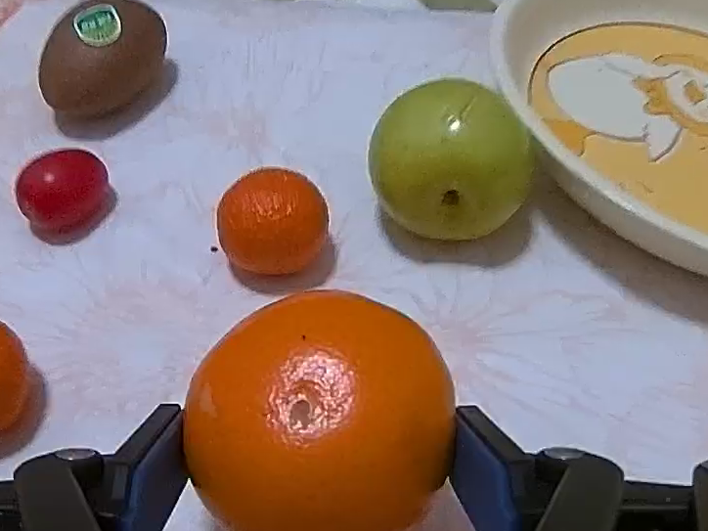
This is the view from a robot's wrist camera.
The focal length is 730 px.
Looking at the green apple located at (447, 150), how wide is it, in inches? Answer: roughly 2.1 inches
Figure out whether the small red fruit located at (61, 190) or the plate located at (685, 106) is nearer the camera. Answer: the small red fruit
